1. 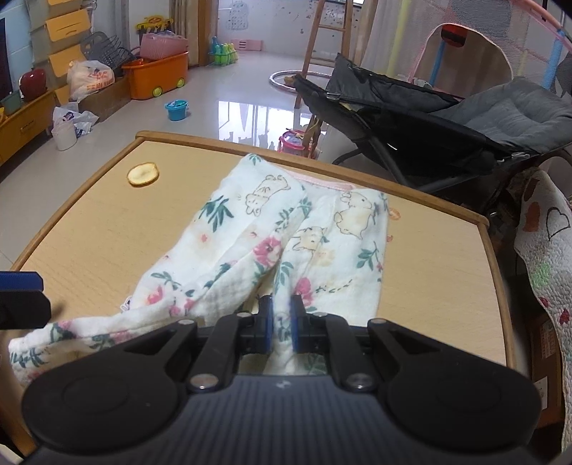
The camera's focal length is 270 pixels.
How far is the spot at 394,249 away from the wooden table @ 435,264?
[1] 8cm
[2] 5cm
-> 2
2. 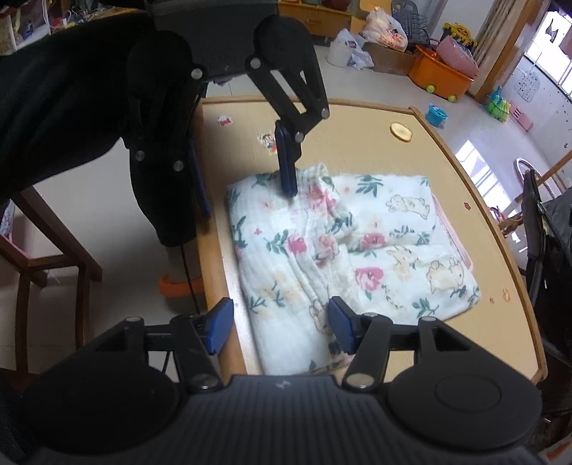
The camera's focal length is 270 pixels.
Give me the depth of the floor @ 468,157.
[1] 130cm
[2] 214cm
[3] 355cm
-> 1
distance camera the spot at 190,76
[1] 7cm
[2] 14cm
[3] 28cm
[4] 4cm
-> 2
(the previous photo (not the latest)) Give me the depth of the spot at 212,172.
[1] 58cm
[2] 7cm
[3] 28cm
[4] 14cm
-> 3
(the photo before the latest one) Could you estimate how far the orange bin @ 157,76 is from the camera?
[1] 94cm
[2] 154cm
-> 2
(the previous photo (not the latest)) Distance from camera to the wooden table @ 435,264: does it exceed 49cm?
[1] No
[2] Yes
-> 1
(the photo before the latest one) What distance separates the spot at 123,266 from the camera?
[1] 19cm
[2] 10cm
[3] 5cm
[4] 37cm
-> 1
